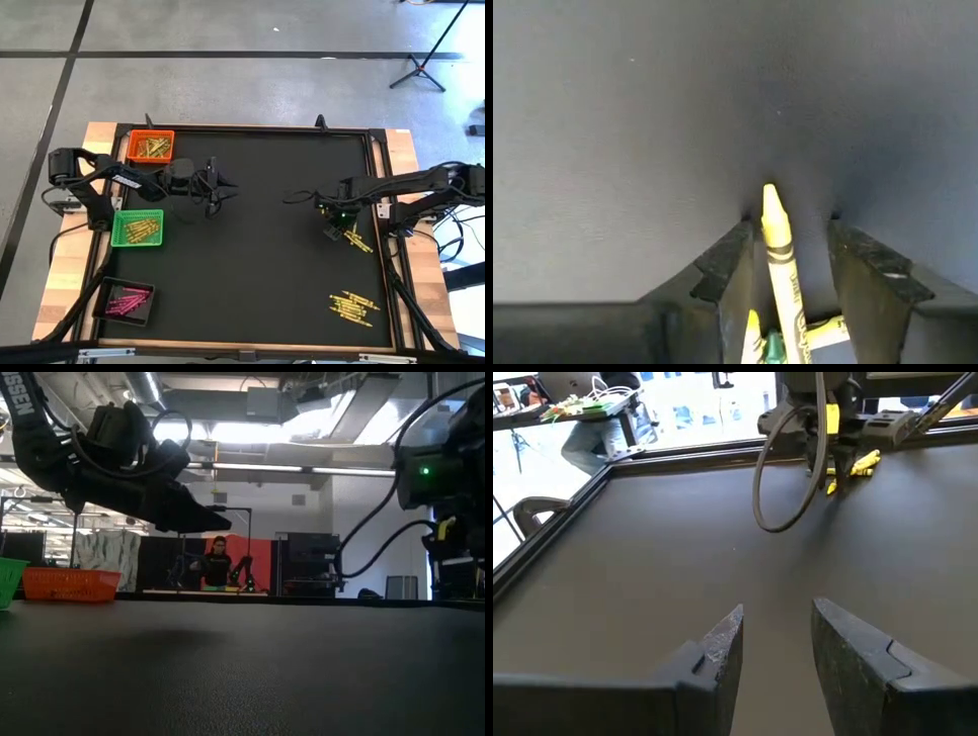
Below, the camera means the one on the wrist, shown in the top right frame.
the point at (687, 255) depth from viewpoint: 119 mm.
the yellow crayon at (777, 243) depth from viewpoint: 102 mm.
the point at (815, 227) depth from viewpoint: 107 mm.
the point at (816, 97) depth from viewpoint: 88 mm.
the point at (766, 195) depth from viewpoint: 101 mm.
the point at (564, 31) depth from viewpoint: 91 mm.
